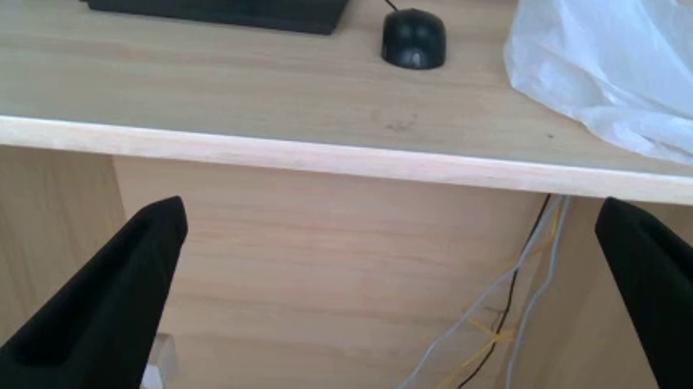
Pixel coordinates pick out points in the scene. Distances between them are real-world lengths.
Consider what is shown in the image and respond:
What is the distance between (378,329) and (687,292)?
91.8 cm

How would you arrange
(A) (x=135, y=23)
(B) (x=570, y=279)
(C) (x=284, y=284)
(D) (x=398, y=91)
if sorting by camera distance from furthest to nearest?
(C) (x=284, y=284) → (B) (x=570, y=279) → (A) (x=135, y=23) → (D) (x=398, y=91)

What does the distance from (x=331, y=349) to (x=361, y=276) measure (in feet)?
0.650

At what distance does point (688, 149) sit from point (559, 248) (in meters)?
0.515

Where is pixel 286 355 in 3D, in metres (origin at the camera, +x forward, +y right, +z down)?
(1.040, -0.121, 0.325)

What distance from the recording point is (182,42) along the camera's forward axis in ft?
1.372

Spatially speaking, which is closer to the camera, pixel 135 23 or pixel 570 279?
pixel 135 23

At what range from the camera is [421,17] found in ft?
1.356

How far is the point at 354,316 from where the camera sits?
0.968 meters

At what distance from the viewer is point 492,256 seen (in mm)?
870

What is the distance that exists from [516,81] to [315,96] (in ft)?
0.471

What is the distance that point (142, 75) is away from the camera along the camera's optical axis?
365 millimetres

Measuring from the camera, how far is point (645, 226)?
0.115m

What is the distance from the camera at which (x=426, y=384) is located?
3.435ft

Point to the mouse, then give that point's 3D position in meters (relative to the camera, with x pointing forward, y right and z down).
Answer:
(413, 39), at (0.403, 0.049, -0.114)

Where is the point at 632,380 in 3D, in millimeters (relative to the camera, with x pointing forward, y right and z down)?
(592, 331, 216)

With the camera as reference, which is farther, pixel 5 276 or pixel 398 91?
pixel 5 276

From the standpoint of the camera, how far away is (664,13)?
0.298 metres

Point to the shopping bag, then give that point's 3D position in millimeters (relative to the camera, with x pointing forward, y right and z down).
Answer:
[682, 47], at (289, 182, -79)
